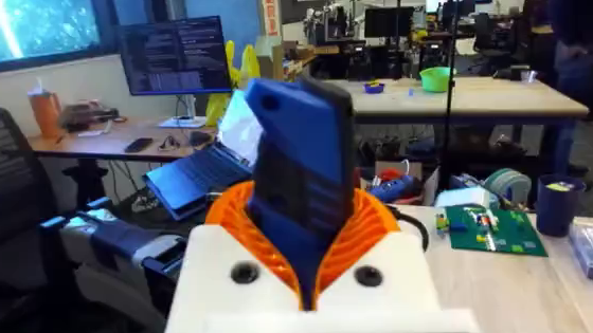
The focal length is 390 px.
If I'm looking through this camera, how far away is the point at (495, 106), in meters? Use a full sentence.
The estimated depth of the point at (495, 106) from the camera is 2.019m.

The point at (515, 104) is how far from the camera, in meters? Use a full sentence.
Looking through the camera, the point at (515, 104) is about 2.035m away.

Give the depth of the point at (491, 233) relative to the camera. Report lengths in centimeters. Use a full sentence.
The point at (491, 233) sits 75.0cm from the camera.

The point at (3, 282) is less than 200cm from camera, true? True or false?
True.

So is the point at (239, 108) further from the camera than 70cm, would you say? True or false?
True.

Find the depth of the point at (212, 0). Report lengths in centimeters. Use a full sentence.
Seen from the camera, the point at (212, 0) lies at a depth of 299.2cm.

